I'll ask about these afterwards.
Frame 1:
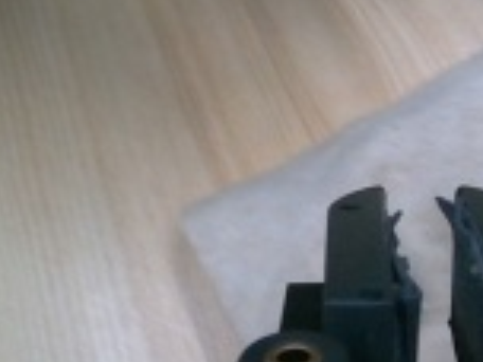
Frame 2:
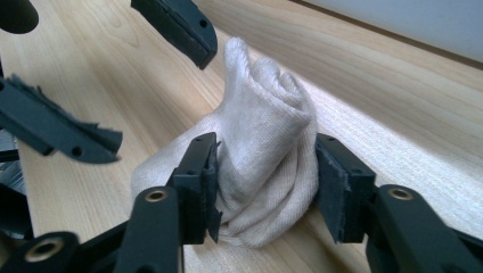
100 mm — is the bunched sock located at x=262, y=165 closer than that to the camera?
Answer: yep
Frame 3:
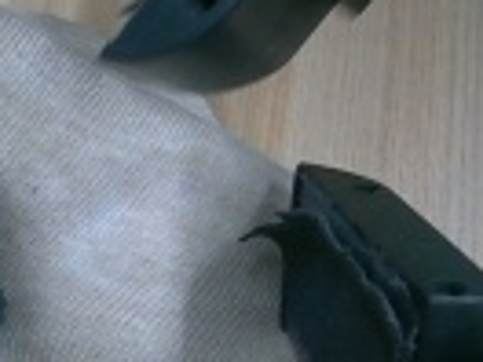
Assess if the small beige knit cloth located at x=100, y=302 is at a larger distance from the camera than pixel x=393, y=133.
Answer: nope
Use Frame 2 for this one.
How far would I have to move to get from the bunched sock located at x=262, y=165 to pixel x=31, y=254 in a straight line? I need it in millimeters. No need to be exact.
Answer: 53
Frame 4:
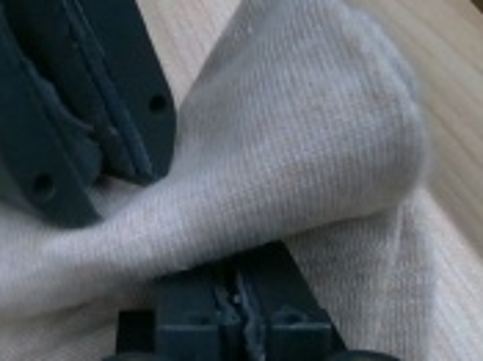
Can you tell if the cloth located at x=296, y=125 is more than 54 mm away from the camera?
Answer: yep
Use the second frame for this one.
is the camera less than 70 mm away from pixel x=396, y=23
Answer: nope
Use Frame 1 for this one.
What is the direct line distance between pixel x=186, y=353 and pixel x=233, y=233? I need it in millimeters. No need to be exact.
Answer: 31
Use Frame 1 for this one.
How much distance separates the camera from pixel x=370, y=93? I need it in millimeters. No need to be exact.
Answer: 182
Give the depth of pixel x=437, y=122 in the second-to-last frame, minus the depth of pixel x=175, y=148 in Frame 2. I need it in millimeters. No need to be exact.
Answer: 54
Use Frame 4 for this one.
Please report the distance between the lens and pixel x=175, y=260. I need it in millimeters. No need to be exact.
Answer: 71
